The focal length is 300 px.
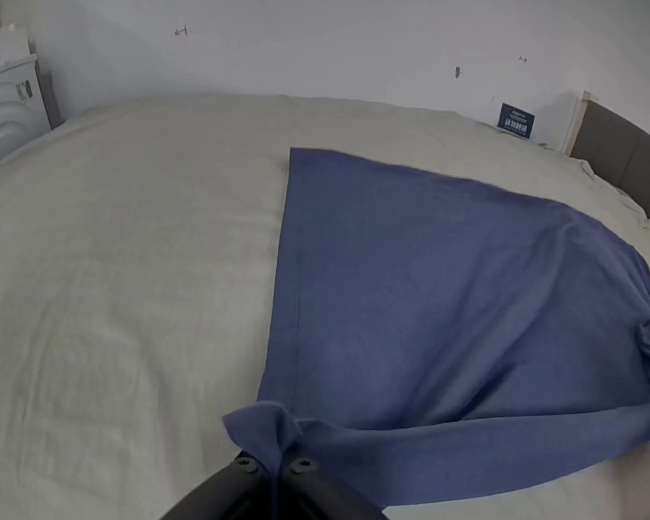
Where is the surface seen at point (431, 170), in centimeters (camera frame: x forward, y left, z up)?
(46.4, -17.3, 14.6)

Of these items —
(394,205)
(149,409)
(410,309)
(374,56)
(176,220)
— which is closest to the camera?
(149,409)

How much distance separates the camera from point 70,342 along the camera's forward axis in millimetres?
166

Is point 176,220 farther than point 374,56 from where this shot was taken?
No

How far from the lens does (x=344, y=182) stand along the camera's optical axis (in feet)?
1.189

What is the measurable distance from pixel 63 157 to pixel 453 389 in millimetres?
751

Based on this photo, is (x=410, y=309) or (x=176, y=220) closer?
(x=410, y=309)

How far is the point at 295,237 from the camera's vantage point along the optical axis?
279 mm

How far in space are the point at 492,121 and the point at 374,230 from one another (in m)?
1.142

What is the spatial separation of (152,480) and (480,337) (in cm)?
24.8

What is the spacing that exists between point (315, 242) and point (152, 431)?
0.666ft

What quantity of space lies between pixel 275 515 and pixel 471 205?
392 millimetres

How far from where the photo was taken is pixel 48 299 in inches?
7.55

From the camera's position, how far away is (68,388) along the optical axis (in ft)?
0.458

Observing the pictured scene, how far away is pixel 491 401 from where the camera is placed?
0.177 meters

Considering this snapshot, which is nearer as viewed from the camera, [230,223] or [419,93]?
[230,223]

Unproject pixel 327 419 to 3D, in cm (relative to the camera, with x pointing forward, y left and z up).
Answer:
(15.9, -0.3, -9.2)

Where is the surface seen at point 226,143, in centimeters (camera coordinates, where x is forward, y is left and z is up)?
(46.4, 15.4, 19.9)

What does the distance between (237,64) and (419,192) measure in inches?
36.34

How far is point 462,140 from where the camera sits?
681 mm

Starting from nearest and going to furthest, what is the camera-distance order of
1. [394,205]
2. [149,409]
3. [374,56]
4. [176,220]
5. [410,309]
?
[149,409] → [410,309] → [176,220] → [394,205] → [374,56]

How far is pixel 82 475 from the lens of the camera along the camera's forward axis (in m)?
0.101

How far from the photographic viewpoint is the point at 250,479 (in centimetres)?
7.1
